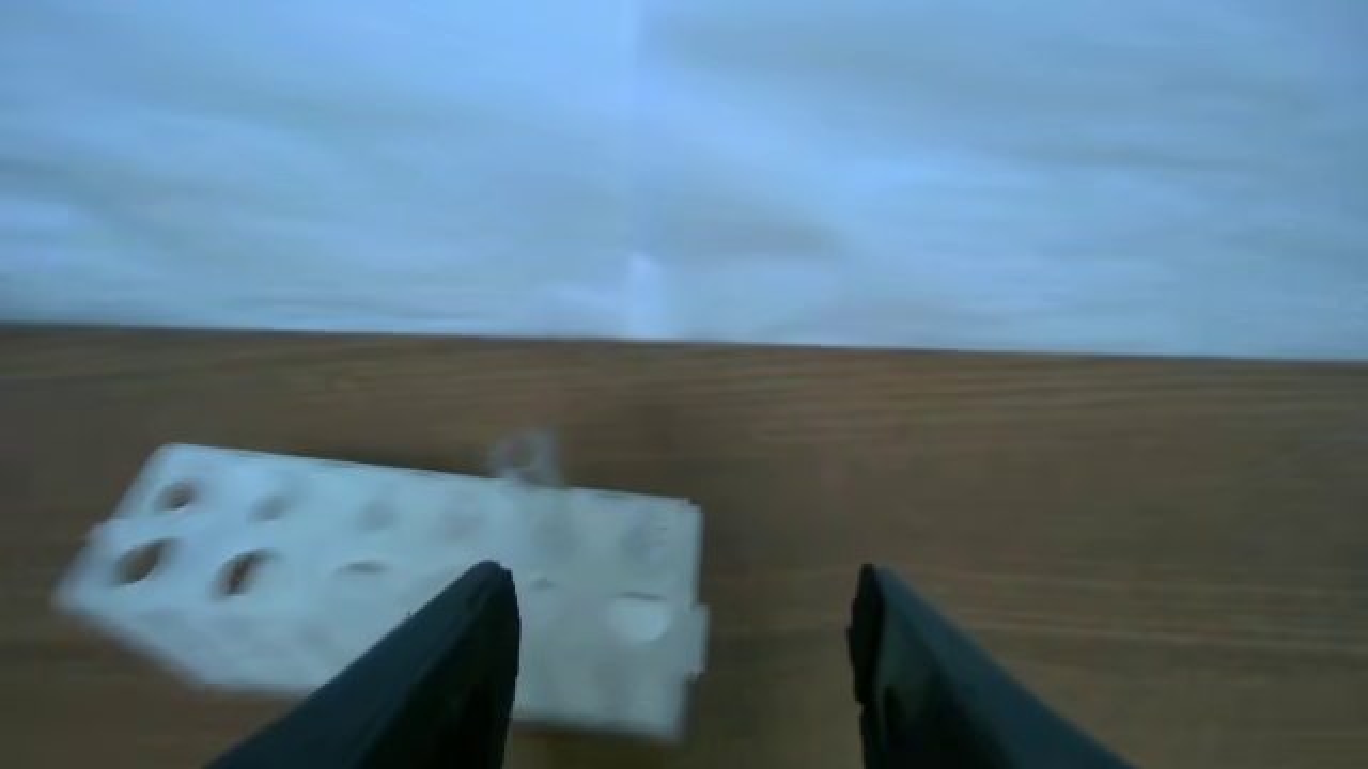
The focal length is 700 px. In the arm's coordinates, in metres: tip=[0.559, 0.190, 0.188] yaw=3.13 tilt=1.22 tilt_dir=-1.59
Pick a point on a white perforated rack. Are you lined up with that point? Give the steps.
White perforated rack: pixel (263, 558)
Spot straight below the gripper: below the image
Error right in the image ≈ -0.126 m
Error up in the image ≈ 0.058 m
Image right, in the arm's axes = (cos(yaw), sin(yaw)) = (cos(3.13), sin(3.13)) = (-1.000, 0.012)
Image up, in the arm's axes = (-sin(yaw), cos(yaw)) = (-0.012, -1.000)
Move = error right × image right + error up × image up = -0.126 × (-1.000, 0.012) + 0.058 × (-0.012, -1.000) = (0.125, -0.060) m
New position = tip + move = (0.559, 0.190) + (0.125, -0.060) = (0.684, 0.130) m
Length of the move = √(0.125² + (-0.060)²) = 0.139 m
Lined up (within 0.02 m)? 0.139 ≥ 0.02, so no
